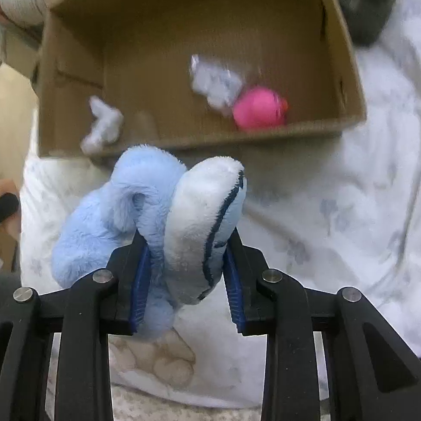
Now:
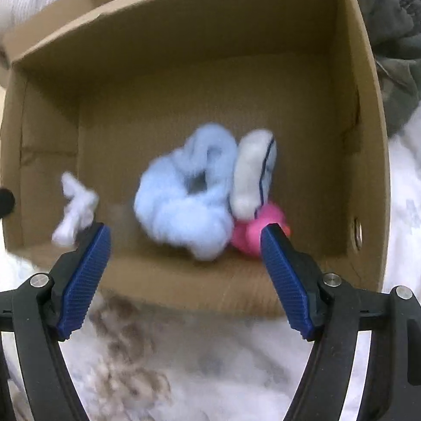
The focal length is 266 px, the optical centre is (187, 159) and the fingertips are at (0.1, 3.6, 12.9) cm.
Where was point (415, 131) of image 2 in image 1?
[389, 38]
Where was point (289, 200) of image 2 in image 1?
[281, 83]
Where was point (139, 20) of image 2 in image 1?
out of view
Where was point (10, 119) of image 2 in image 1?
[47, 49]
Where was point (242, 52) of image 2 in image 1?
out of view
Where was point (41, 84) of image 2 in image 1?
[71, 27]
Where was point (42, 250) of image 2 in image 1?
[72, 153]
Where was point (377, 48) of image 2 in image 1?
out of view
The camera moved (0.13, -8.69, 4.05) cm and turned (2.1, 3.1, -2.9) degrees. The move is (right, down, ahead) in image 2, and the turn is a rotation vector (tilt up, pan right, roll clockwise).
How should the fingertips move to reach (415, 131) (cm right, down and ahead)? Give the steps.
Match in image 1: (389, 38)
Lens distortion: too large to triangulate
Depth ≈ 18.2 cm
Right of the camera ≈ 21.6 cm
Down from the camera ≈ -2.7 cm
Offset = (right, down, depth) − fingertips = (21.6, -2.7, 18.2) − (0.1, 3.6, 12.9) = (21.5, -6.3, 5.3) cm
Between the fingers? no
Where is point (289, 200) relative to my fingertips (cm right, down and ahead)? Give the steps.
Match in image 1: (281, 83)
Lens distortion: too large to triangulate
Depth ≈ 20.3 cm
Right of the camera ≈ 8.2 cm
Down from the camera ≈ 3.3 cm
Offset = (right, down, depth) − fingertips = (8.2, 3.3, 20.3) − (0.1, 3.6, 12.9) = (8.1, -0.3, 7.4) cm
Between the fingers? no
